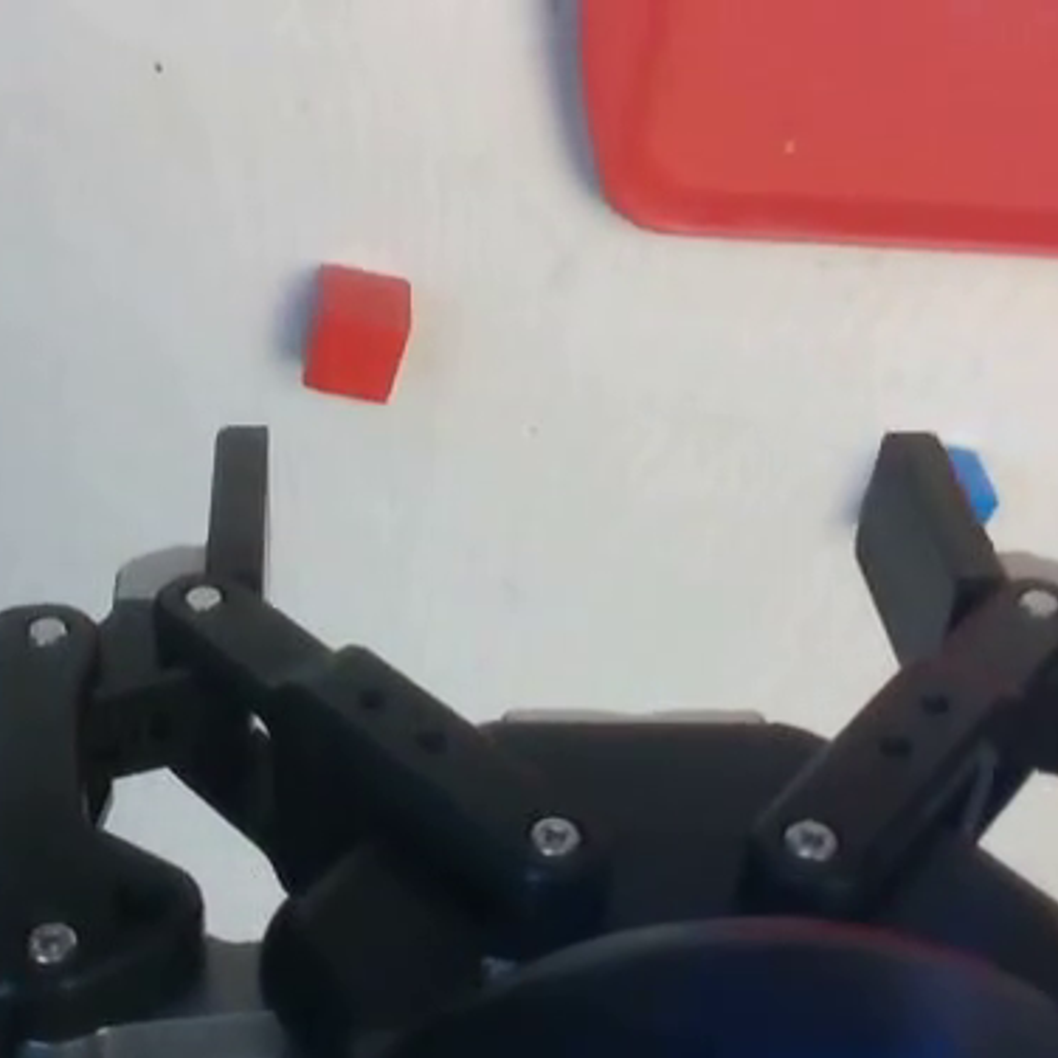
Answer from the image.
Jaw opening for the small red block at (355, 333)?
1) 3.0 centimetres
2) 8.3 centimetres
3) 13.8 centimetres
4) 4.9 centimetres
1
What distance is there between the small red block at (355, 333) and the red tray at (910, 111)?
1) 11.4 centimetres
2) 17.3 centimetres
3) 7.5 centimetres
2
